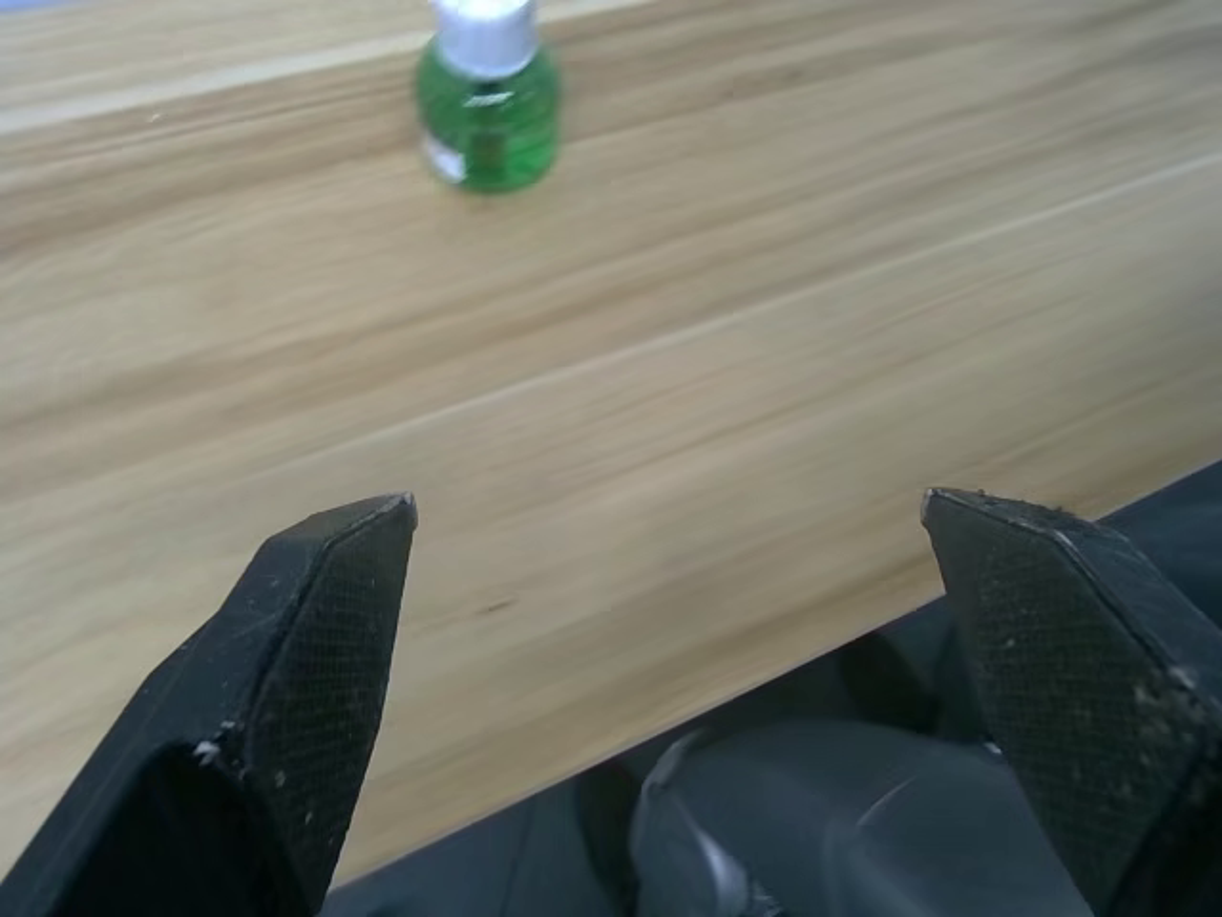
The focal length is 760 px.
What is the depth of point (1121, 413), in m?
0.262
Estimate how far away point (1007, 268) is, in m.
0.270
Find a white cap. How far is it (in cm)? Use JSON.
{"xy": [485, 37], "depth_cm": 18.3}
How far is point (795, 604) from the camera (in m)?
0.227
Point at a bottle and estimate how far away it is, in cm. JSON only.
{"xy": [485, 75], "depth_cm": 19.2}
